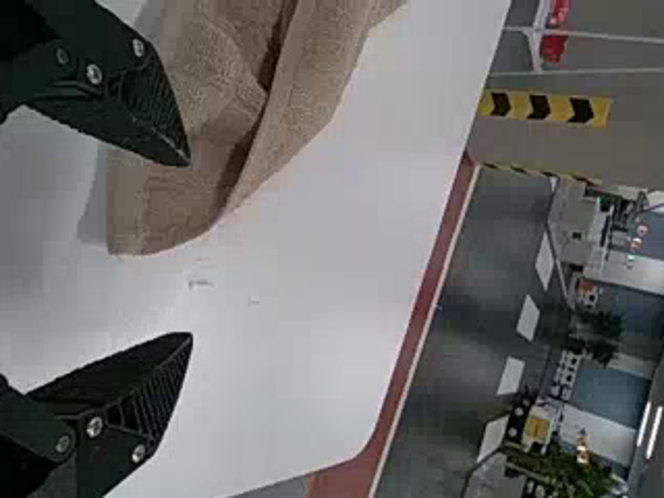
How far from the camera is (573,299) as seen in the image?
1234.9 centimetres

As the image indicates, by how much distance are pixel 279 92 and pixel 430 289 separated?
110.51 inches

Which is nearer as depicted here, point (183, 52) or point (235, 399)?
point (183, 52)

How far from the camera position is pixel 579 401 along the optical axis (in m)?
12.508

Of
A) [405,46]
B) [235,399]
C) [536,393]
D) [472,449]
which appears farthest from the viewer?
[536,393]

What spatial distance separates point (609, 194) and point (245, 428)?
990.5cm

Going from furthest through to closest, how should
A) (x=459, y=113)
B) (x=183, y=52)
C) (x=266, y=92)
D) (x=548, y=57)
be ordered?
(x=548, y=57)
(x=459, y=113)
(x=266, y=92)
(x=183, y=52)

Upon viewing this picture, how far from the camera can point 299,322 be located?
0.357 meters

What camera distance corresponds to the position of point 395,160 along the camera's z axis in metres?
0.422

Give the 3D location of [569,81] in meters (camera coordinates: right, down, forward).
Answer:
(1.108, -0.780, 2.024)

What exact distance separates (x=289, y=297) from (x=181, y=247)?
10.6 centimetres

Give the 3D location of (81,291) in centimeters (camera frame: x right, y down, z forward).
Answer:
(-11.7, 2.0, 21.7)

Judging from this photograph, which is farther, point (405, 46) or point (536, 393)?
point (536, 393)

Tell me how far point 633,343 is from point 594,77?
42.807 feet

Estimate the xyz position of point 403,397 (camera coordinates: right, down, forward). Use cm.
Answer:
(48.3, 99.5, 300.0)

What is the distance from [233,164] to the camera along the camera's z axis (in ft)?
0.846

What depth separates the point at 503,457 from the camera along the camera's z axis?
7.355m

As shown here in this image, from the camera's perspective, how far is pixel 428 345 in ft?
10.610

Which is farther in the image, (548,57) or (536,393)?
(536,393)

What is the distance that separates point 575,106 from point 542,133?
0.288 meters

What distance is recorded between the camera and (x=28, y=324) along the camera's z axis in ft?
0.661

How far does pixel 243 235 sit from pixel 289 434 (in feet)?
0.605

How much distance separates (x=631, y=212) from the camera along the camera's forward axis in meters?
9.650
